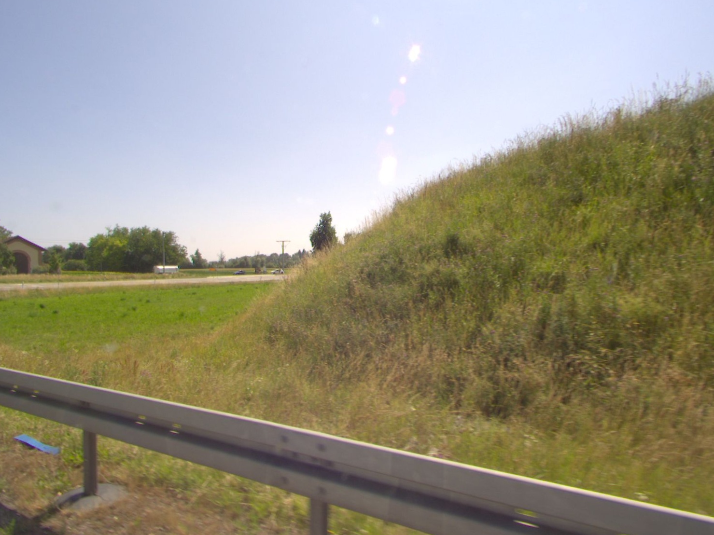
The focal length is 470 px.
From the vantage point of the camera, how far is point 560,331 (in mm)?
6845

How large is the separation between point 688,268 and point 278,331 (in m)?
9.62

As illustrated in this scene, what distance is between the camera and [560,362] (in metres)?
6.83

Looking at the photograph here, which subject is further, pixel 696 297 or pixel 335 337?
pixel 335 337

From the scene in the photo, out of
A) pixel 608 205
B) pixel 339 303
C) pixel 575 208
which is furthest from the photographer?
pixel 339 303

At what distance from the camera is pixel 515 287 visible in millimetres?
8770

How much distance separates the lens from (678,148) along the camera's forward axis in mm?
9433

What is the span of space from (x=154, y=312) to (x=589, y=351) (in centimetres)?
3537

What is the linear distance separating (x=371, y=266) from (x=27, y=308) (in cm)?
4090

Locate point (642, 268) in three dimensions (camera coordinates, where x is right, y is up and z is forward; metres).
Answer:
(4.66, -0.02, 7.82)

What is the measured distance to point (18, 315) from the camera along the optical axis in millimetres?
34147

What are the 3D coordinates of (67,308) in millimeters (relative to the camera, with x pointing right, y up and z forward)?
(-24386, -3329, 39486)

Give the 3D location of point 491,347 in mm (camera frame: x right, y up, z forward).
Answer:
(2228, -1276, 7886)

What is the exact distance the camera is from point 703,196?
7.90 metres

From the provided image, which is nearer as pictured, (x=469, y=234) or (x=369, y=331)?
(x=369, y=331)

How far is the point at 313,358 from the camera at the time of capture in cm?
971

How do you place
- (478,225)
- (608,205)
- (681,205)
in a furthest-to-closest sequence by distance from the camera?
(478,225), (608,205), (681,205)

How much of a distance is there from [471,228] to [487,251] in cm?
77

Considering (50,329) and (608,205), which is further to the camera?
(50,329)

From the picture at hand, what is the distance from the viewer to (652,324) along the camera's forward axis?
22.1 ft

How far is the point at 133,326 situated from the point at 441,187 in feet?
70.0

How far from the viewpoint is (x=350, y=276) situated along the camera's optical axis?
12.6 m

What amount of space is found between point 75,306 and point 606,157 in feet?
145
